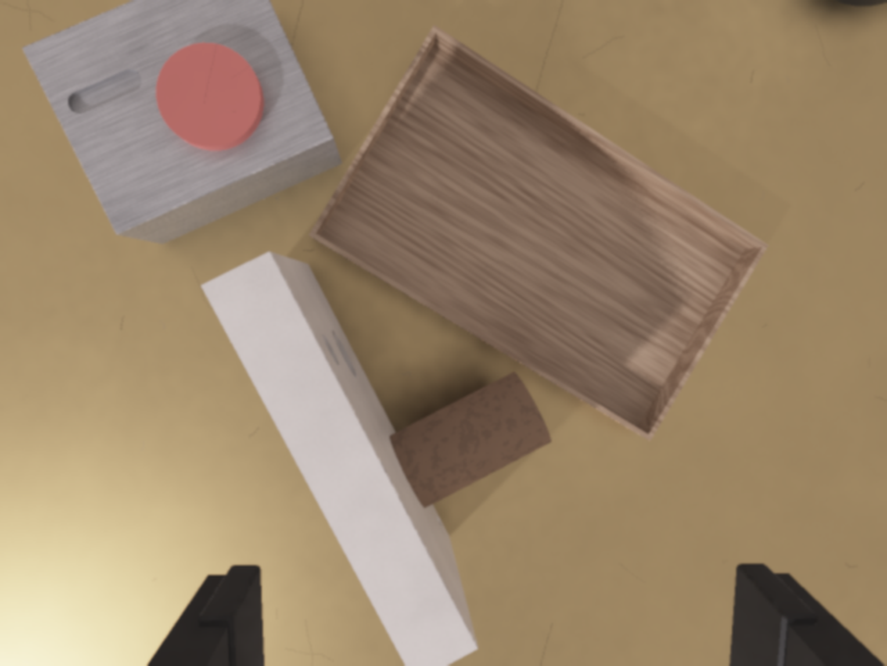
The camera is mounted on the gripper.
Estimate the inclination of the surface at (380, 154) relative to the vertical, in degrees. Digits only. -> 89
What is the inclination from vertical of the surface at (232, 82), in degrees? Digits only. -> 90
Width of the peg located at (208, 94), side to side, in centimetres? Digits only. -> 4.3
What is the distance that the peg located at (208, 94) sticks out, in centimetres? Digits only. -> 0.8
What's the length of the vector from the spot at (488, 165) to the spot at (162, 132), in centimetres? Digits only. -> 16.2
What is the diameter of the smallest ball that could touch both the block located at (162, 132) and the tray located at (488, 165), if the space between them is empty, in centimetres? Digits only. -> 0.7
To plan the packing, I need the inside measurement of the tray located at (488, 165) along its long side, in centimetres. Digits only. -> 20.5
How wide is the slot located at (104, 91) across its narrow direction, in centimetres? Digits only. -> 0.9
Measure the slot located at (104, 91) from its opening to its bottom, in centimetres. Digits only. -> 0.4
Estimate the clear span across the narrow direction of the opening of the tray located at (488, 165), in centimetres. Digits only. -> 11.8
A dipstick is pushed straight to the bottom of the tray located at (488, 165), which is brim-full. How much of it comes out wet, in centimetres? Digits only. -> 1.7
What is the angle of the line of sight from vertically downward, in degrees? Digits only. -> 6
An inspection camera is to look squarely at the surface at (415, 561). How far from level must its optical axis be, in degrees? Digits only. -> 90
